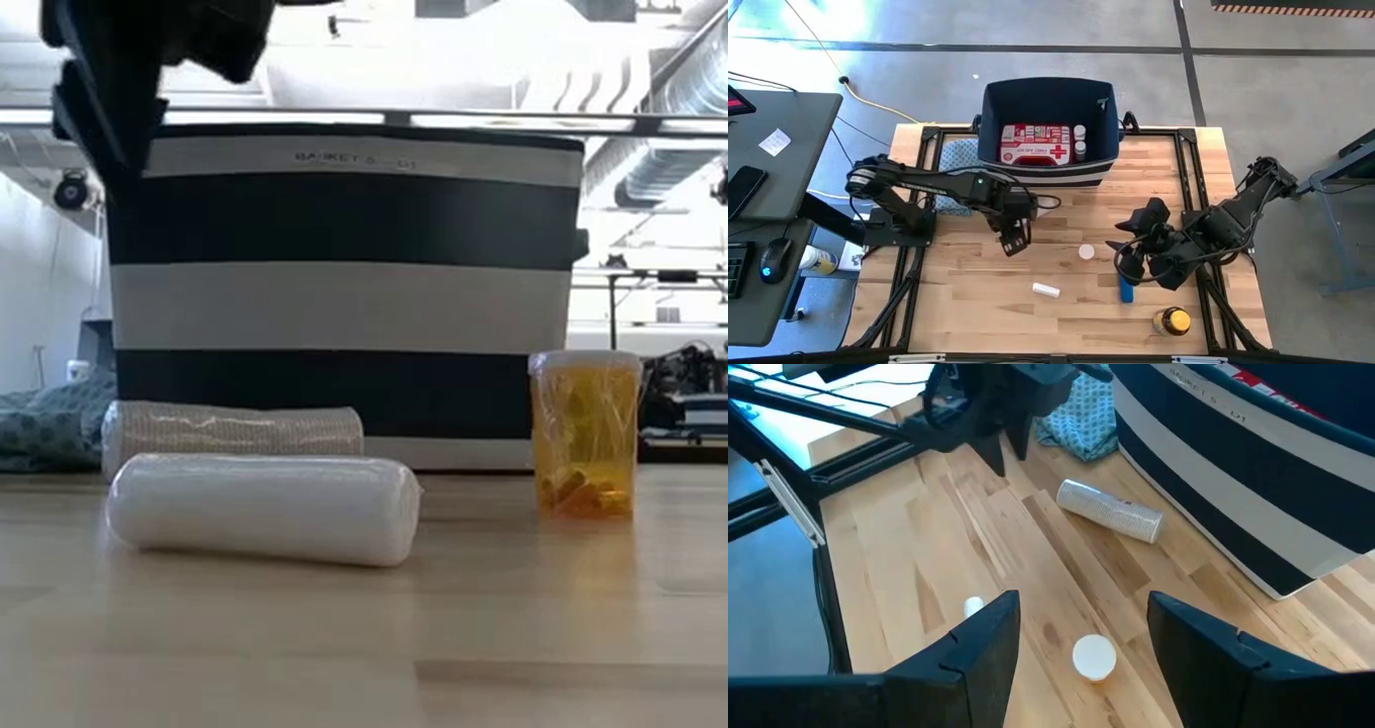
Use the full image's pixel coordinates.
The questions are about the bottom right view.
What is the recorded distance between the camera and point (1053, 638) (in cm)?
42.6

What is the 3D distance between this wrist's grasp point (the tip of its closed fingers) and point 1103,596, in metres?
0.35

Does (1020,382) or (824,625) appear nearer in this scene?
(1020,382)

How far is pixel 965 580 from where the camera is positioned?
0.49 metres

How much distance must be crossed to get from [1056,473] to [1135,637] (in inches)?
12.04

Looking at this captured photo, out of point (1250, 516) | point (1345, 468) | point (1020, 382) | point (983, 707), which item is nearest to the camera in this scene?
point (983, 707)

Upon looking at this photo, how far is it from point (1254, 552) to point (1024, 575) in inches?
11.71

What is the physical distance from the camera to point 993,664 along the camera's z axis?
7.6 cm

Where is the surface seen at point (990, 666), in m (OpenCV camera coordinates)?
(-0.015, 0.026, 0.073)

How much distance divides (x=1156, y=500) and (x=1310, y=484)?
26.8cm

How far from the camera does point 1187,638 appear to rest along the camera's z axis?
3.11 inches

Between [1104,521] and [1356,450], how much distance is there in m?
0.30

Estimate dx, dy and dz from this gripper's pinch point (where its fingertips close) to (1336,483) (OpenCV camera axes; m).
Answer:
(0.191, -0.065, 0.128)

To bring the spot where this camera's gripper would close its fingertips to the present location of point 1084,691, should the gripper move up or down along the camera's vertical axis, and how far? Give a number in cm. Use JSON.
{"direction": "down", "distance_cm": 15.2}

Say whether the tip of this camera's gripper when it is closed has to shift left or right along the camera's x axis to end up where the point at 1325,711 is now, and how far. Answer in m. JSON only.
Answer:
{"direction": "right", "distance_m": 0.025}

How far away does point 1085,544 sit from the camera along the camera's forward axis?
0.49 metres

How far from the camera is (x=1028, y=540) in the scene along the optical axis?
1.675ft

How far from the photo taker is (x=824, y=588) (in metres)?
0.51

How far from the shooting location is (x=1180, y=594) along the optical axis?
1.430 feet

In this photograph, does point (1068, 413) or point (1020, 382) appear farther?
point (1068, 413)

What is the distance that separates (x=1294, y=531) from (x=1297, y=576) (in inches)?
2.73

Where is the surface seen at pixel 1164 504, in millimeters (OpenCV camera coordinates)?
(166, -69, 514)

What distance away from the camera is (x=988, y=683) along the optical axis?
72 millimetres

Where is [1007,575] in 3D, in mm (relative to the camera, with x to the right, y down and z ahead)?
(-75, 39, 484)

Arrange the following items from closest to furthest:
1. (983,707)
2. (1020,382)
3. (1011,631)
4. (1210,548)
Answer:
(983,707), (1011,631), (1020,382), (1210,548)

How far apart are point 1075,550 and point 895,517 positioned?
1.056ft

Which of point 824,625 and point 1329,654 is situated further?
point 824,625
